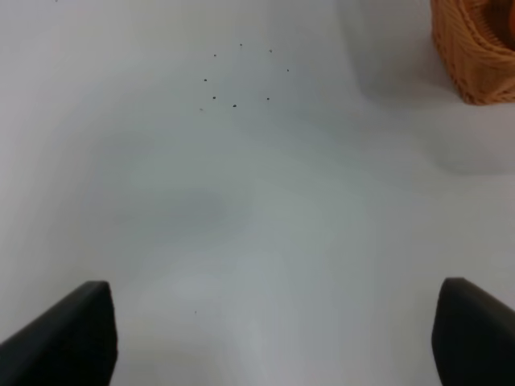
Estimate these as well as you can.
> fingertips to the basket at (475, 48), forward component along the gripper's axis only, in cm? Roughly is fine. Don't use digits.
Twenty-eight centimetres.
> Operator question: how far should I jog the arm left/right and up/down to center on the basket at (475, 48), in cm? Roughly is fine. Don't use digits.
Right sixteen centimetres, then up three centimetres.
